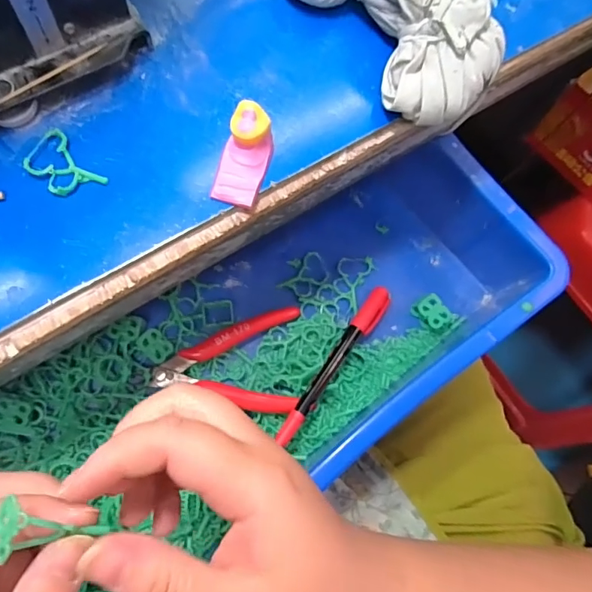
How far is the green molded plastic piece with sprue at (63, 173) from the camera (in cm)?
22.9
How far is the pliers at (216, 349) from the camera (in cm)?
32.9
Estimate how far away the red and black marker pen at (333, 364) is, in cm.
33.1
